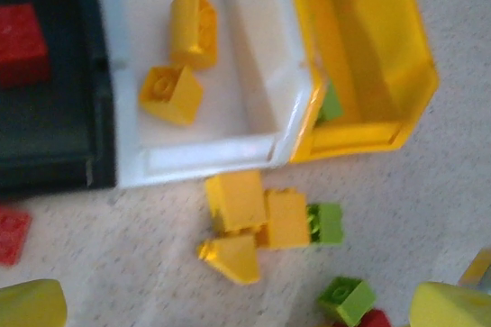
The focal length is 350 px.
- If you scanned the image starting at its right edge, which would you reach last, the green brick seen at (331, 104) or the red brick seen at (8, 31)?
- the red brick
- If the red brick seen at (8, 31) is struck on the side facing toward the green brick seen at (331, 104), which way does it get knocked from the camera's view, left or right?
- left
